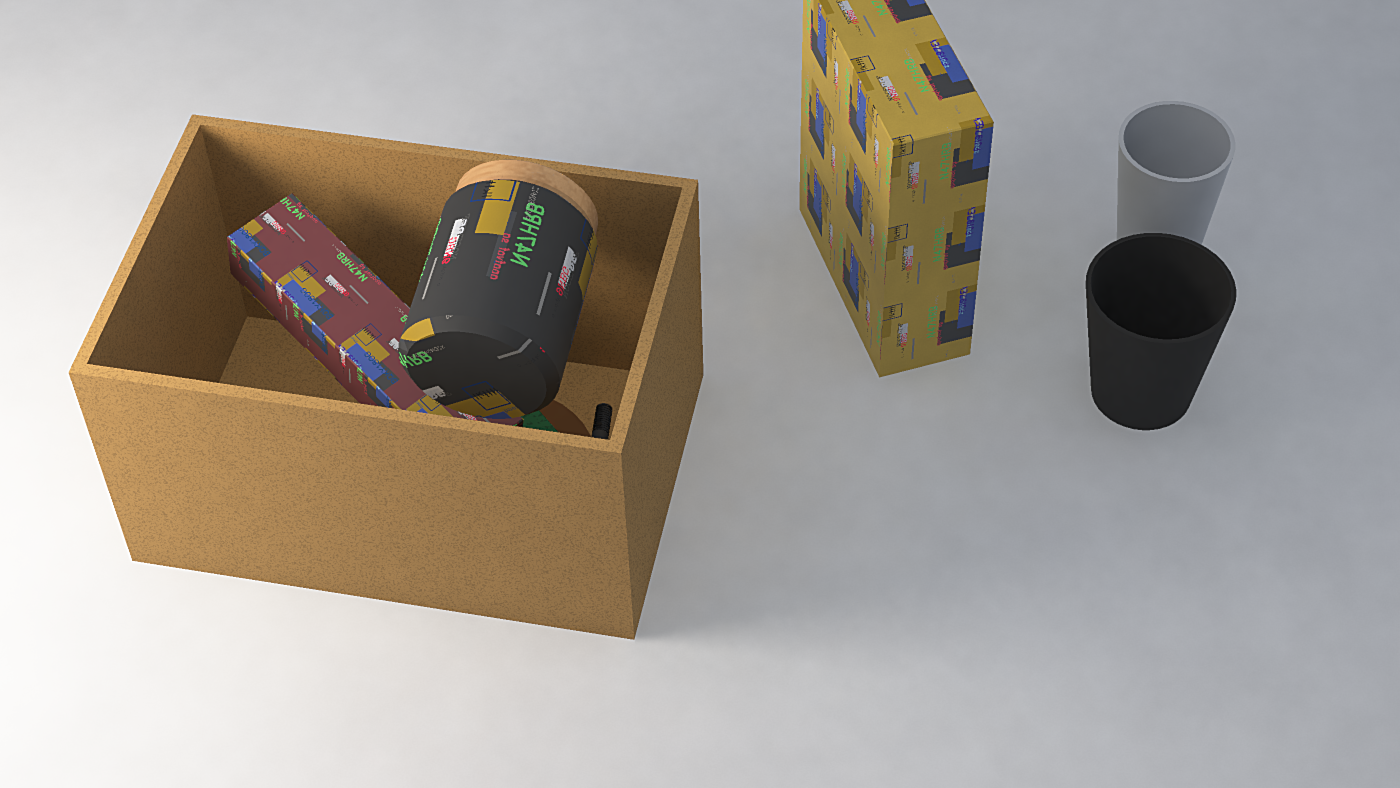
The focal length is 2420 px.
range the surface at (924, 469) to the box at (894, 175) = 0.19 m
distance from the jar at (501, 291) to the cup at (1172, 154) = 0.48 m
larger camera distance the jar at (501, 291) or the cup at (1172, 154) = the cup
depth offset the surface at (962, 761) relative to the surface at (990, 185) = -0.28 m
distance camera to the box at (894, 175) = 1.36 m
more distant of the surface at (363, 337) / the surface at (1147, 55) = the surface at (1147, 55)
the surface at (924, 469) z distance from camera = 1.44 m
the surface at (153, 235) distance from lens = 1.35 m
